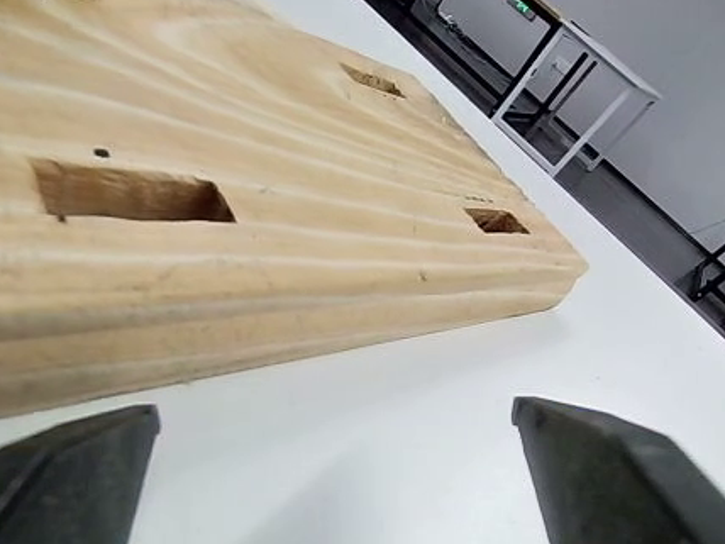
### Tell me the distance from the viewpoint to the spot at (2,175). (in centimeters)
9.1

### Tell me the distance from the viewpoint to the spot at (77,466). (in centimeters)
6.6

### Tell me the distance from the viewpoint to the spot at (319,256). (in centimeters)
12.7

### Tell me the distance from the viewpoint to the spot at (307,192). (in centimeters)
14.7

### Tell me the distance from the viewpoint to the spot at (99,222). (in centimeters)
9.5

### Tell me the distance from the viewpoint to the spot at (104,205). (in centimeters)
11.2

